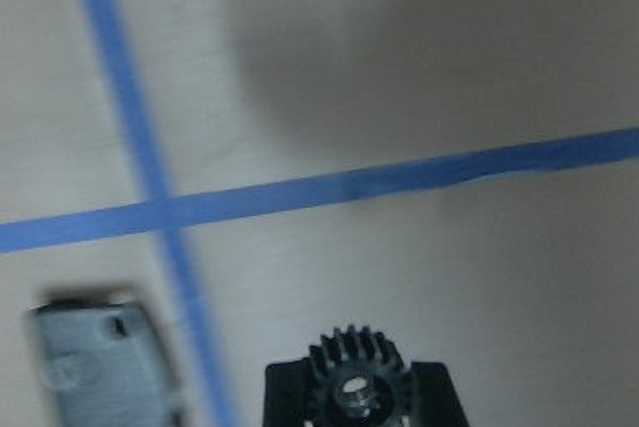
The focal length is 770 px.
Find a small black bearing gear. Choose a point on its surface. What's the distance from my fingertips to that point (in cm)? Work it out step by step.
Where the fingertips would meet: at (356, 410), depth ≈ 16.0 cm
Small black bearing gear: at (375, 404), depth ≈ 15.4 cm
Ahead = object depth - fingertip depth = 15.4 - 16.0 = -0.6 cm
Right of the fingertips ≈ 0.3 cm
Down from the fingertips ≈ -0.3 cm
Distance = √(ahead² + right² + down²) = √((-0.6)² + 0.3² + (-0.3)²) = 0.7 cm
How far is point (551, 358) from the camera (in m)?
0.253
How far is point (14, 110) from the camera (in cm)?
23.8
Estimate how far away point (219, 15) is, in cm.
22.7
